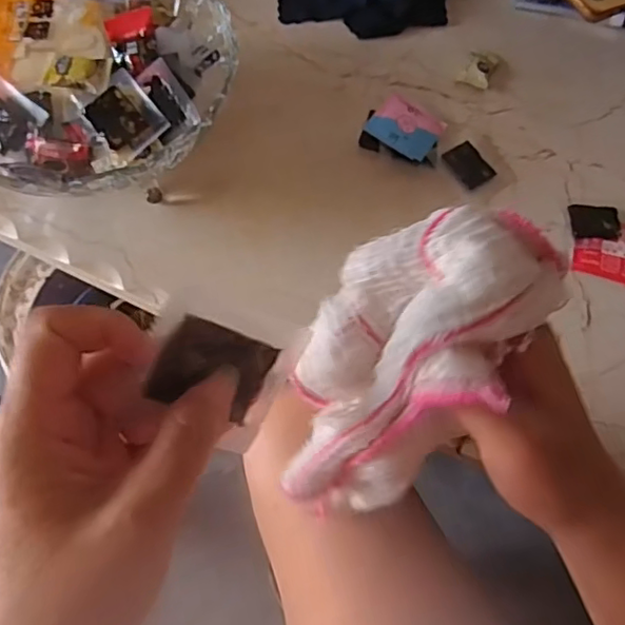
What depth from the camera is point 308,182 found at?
0.520 metres

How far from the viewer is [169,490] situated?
20.3 centimetres

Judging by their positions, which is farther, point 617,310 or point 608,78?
point 608,78

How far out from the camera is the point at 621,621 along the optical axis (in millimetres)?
266

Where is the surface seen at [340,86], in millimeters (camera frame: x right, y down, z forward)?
(28, -220, 567)

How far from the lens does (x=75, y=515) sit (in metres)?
0.195

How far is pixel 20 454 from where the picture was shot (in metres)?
0.193

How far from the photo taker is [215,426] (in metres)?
0.223

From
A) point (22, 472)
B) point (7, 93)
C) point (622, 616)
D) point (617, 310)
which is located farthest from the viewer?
point (617, 310)

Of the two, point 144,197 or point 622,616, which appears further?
point 144,197

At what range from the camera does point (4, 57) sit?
0.460 m

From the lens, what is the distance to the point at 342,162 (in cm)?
52.5

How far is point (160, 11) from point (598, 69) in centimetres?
42.4

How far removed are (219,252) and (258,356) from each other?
27.8 centimetres

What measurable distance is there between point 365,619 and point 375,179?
337 mm

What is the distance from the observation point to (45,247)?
1.673 ft

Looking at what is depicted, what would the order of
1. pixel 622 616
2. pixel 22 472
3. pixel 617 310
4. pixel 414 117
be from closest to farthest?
pixel 22 472 → pixel 622 616 → pixel 617 310 → pixel 414 117

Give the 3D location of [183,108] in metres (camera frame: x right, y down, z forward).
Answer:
(-0.093, -0.152, 0.439)

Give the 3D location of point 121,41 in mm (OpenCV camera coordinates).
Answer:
(-145, -209, 456)

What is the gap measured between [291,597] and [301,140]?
37.2 cm

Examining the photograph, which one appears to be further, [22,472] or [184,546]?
[184,546]

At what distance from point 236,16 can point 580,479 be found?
1.786ft

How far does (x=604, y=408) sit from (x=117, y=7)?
495mm
